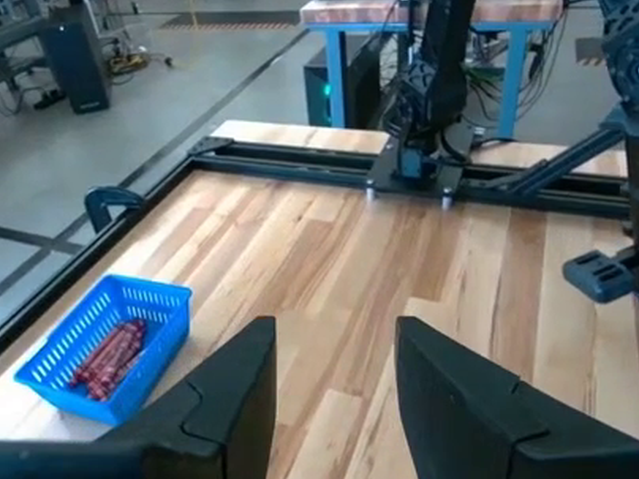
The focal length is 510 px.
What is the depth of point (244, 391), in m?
0.071
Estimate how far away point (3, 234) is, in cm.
242.1
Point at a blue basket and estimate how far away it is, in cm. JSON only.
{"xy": [124, 299], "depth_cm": 57.4}
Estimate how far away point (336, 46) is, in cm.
173.1
